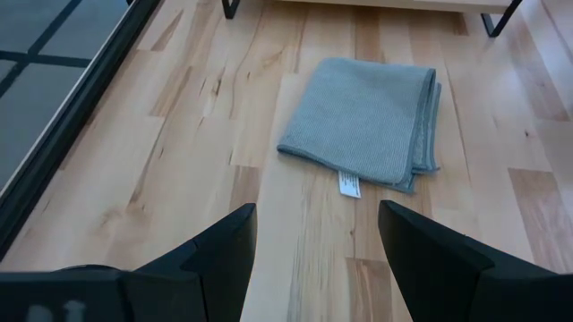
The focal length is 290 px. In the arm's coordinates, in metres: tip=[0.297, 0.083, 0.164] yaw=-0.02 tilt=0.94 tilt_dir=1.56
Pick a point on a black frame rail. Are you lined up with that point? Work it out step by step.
Black frame rail: at (21, 196)
Spot straight below the gripper: (306, 296)
Error right in the picture ≈ -0.284 m
Error up in the picture ≈ 0.090 m
Picture right, in the arm's axes = (cos(yaw), sin(yaw)) = (cos(-0.02), sin(-0.02)) = (1.000, -0.020)
Picture up, in the arm's axes = (-sin(yaw), cos(yaw)) = (0.020, 1.000)
Move = error right · picture right + error up · picture up = -0.284 · (1.000, -0.020) + 0.090 · (0.020, 1.000) = (-0.282, 0.096) m
Target = tip + move = (0.297, 0.083) + (-0.282, 0.096) = (0.015, 0.179) m
Distance to move = √((-0.282)² + 0.096²) = 0.298 m
Lined up (within 0.02 m)? 0.298 ≥ 0.02, so no
